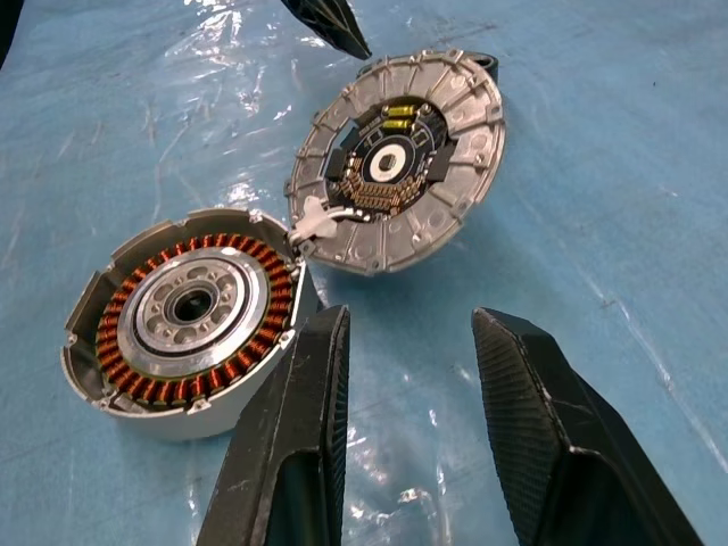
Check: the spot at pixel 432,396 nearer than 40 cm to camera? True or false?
True
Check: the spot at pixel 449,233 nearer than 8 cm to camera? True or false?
False
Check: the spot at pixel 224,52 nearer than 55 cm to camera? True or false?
True
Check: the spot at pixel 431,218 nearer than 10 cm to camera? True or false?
False
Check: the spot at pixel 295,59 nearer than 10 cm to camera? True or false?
False
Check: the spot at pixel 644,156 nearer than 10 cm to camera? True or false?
False
